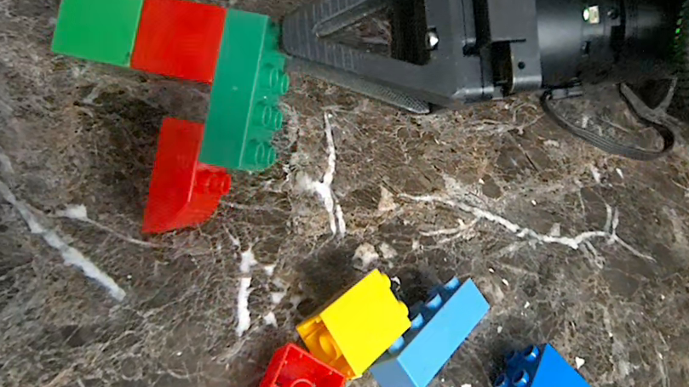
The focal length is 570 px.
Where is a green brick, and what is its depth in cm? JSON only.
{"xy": [244, 92], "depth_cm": 23.4}
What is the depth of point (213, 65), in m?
0.237
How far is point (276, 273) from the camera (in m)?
0.292
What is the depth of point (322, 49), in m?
0.241
